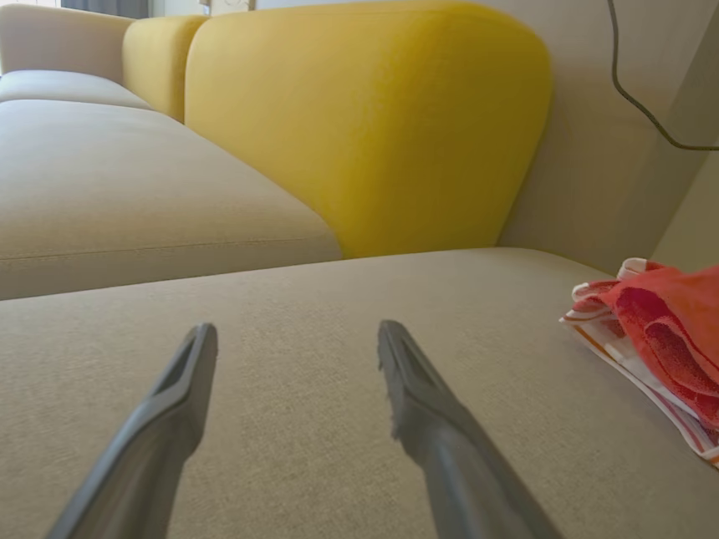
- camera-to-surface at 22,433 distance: 16.1 cm
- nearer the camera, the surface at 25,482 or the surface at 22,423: the surface at 25,482
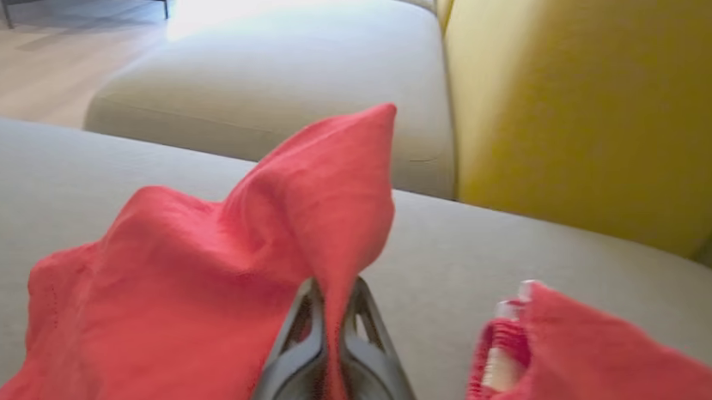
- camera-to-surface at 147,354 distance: 10.3 cm
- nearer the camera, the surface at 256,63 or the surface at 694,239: the surface at 694,239
